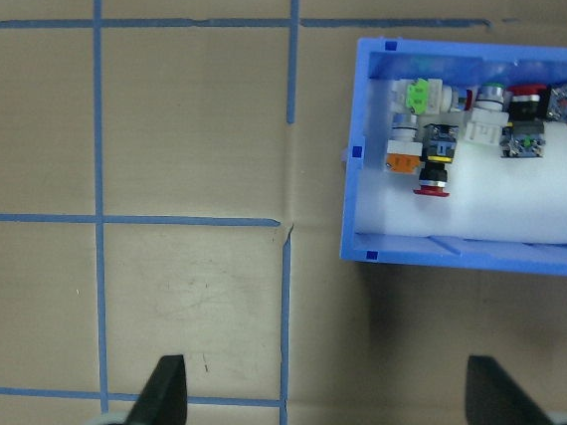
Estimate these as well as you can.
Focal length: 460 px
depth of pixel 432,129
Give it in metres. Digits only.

0.490

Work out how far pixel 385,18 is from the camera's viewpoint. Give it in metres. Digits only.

0.539

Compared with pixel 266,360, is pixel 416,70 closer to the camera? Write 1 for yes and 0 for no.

1

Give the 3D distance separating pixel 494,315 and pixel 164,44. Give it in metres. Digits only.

0.521

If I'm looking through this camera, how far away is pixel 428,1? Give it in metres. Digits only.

0.534

